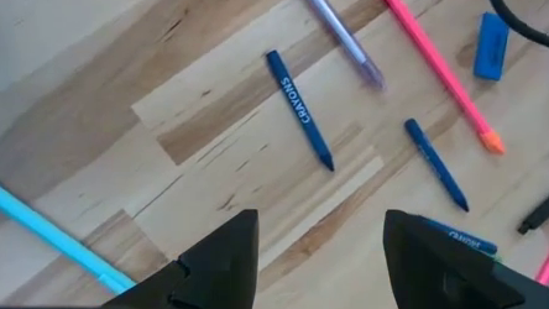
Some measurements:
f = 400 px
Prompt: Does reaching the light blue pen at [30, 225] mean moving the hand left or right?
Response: left

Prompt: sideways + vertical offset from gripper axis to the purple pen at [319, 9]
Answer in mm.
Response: right 7 mm, up 59 mm

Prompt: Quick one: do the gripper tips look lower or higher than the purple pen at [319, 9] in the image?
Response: lower

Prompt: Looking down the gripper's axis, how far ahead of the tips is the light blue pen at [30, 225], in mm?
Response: 97 mm

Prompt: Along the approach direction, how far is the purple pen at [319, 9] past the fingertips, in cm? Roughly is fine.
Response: 18 cm

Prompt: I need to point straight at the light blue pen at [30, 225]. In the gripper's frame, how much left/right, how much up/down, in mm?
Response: left 155 mm, down 53 mm

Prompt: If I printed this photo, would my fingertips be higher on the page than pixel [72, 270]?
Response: yes

